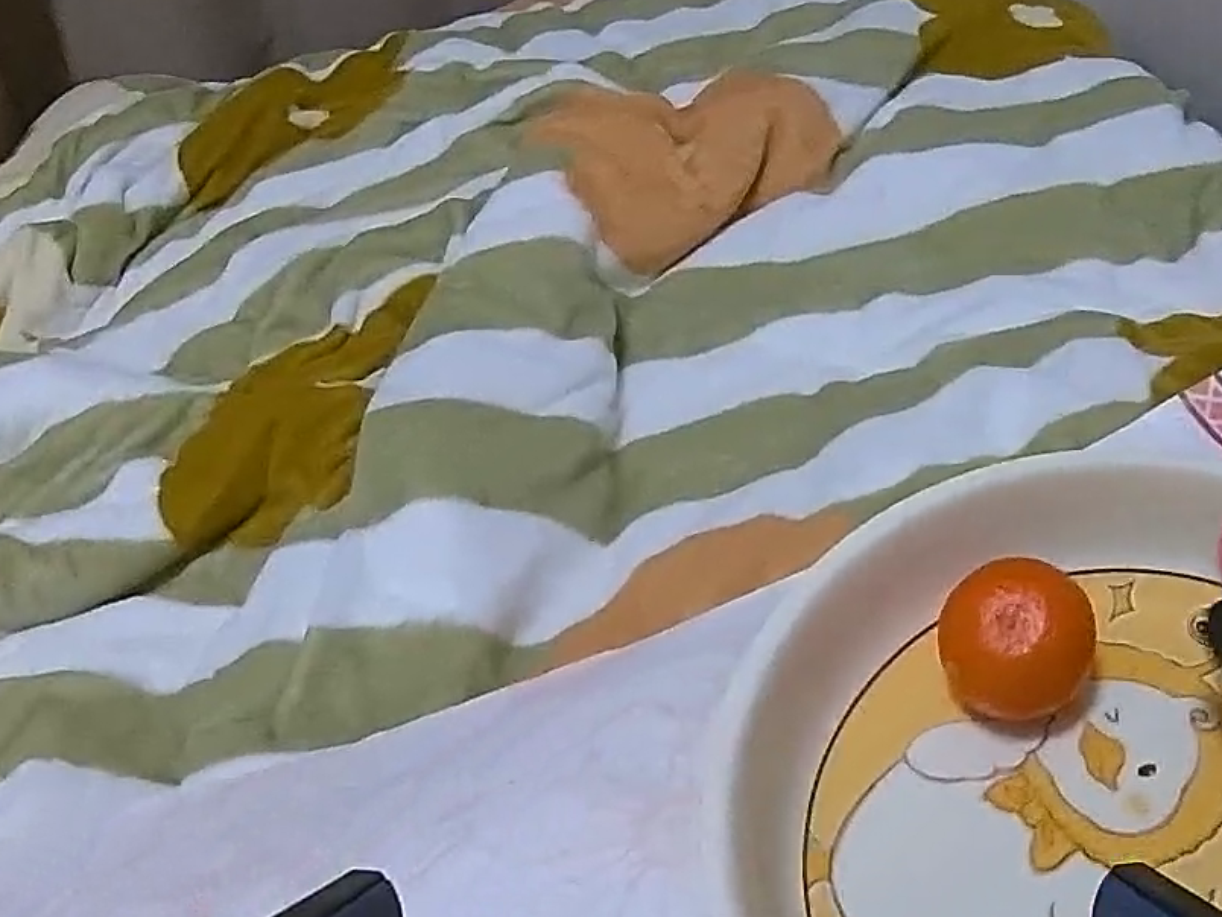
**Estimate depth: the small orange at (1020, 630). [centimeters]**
25.0 cm

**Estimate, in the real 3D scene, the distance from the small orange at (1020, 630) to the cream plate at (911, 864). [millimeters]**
58 mm

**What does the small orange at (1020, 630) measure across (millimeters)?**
37 mm

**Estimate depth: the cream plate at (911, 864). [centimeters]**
24.8 cm

